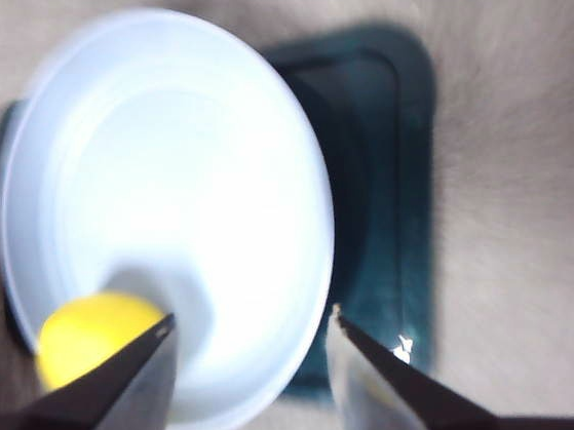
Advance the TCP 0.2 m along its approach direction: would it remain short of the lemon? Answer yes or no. no
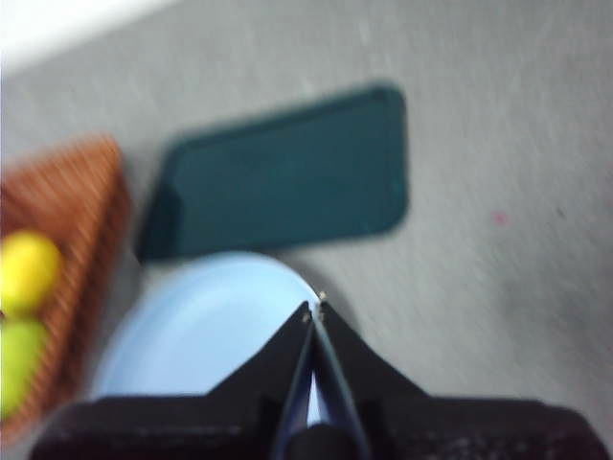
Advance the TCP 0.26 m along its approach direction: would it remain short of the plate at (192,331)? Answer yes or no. no
